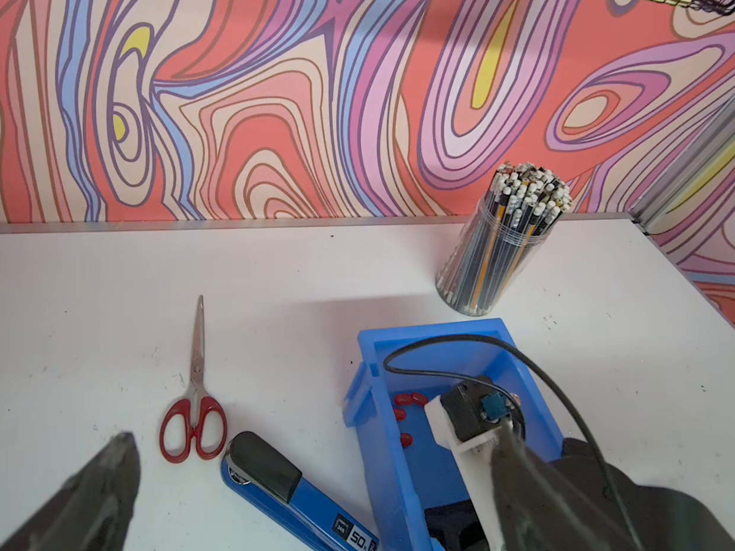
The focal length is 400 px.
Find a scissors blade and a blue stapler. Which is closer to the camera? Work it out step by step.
Scissors blade: at (199, 320), depth ≈ 47.4 cm
Blue stapler: at (258, 473), depth ≈ 32.6 cm
Compare the depths: 32.6 < 47.4
Answer: blue stapler
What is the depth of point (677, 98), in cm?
61.9
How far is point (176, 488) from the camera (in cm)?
36.1
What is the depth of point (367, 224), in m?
0.637
